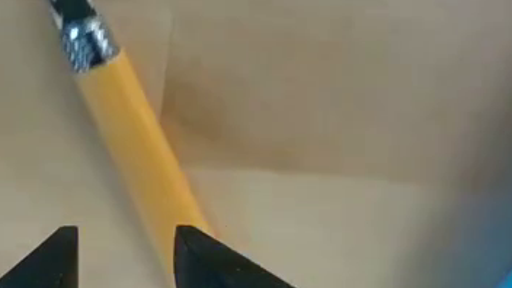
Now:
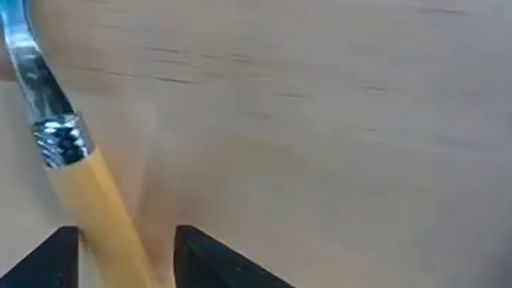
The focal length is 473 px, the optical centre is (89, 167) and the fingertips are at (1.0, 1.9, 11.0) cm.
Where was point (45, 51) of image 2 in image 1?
out of view
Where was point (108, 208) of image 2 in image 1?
[132, 112]
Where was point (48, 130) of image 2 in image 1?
[74, 35]
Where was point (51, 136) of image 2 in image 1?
[76, 40]
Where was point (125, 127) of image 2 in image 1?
[146, 30]
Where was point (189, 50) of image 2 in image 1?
out of view
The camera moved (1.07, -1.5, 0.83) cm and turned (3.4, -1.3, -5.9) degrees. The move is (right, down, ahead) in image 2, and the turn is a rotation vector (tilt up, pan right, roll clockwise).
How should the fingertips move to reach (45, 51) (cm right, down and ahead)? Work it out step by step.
Same point in image 1: out of view, so can't triangulate
Estimated depth ≈ 9.9 cm
Right of the camera = (x − centre x) × depth ÷ focal length = (45 − 89) × 9.9 ÷ 473 = -0.9 cm
Down from the camera = (y − centre y) × depth ÷ focal length = (51 − 167) × 9.9 ÷ 473 = -2.4 cm
Offset = (right, down, depth) − fingertips = (-0.9, -2.4, 9.9) − (1.0, 1.9, 11.0) = (-1.9, -4.3, -1.1) cm
Is that point where the fingertips would close? no
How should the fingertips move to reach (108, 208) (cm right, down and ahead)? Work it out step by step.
Same point in image 1: (132, 112)
Lens distortion: small
Without the rotation = (132, 112) rotated by (-3.4, 1.3, 5.9) degrees = (147, 145)
Disparity in y = 145 − 208 = -63 px
Pixels from centre = 145 − 167 = -22 px
Depth = (focal length × move down − pixels from centre × move ahead) ÷ disparity = (473 × (-1.5) − (-22) × 0.83) ÷ (-63) = (-709.5 − (-18.26)) ÷ (-63) = -691.24 ÷ (-63) = 11.0 cm
Right of the camera = (x − centre x) × depth ÷ focal length = (108 − 89) × 11.0 ÷ 473 = 0.4 cm
Down from the camera = (y − centre y) × depth ÷ focal length = (208 − 167) × 11.0 ÷ 473 = 1.0 cm
Offset = (right, down, depth) − fingertips = (0.4, 1.0, 11.0) − (1.0, 1.9, 11.0) = (-0.6, -0.9, 0.0) cm
Is that point where the fingertips would close? yes
